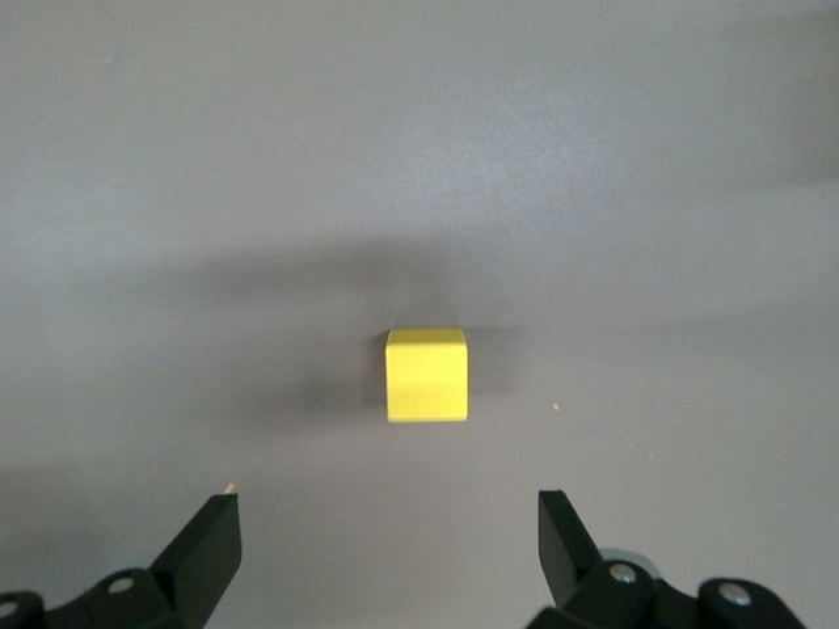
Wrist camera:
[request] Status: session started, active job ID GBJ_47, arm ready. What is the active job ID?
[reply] GBJ_47
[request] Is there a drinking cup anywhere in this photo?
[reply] No, there is no drinking cup in view.
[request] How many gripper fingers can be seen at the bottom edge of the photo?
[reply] Two
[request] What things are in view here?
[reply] A yellow block, black gripper fingers, a grey surface and tiny yellowish specks
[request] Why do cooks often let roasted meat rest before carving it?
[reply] Resting helps the meat hold on to its juices when it is cut.
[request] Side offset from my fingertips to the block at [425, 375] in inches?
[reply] 0.5 to the right
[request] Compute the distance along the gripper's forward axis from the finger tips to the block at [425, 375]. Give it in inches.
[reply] 5.8
